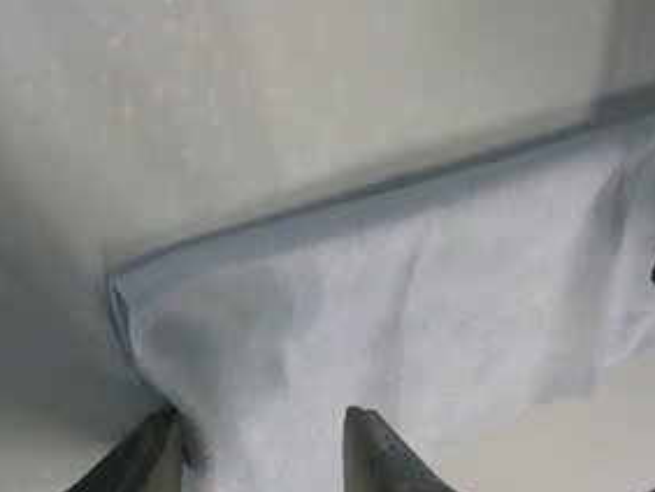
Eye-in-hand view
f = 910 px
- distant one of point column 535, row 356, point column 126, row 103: Point column 535, row 356
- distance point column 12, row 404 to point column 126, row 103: 5 cm
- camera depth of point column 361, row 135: 14 cm
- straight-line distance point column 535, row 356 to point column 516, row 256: 3 cm
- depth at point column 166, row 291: 13 cm
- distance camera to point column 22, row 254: 12 cm
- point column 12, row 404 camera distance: 13 cm
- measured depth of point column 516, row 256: 18 cm
